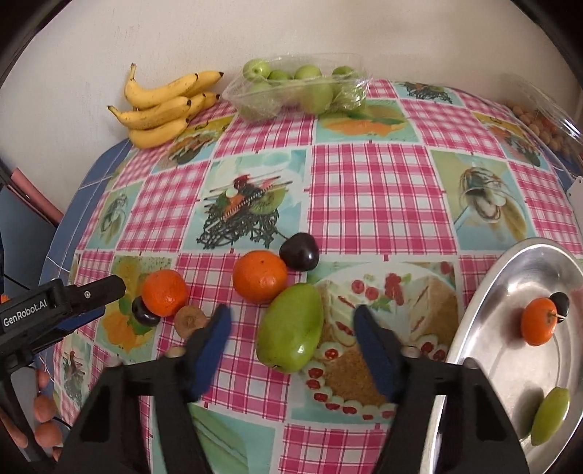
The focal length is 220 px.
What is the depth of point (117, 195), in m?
0.285
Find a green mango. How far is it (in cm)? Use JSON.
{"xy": [291, 328], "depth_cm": 11.4}
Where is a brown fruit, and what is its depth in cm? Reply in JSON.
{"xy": [190, 317], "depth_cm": 14.1}
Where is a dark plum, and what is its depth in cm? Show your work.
Position in the image: (299, 251)
Edge pixels: (290, 237), (312, 270)
Size in the image = √((312 − 290)² + (270 − 237)²) = 40 px
True size ≈ 2.7 cm
Depth = focal length × true size ÷ size in the image = 220 × 2.7 ÷ 40 = 14.8 cm
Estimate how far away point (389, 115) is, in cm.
21.7
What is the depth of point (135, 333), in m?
0.168
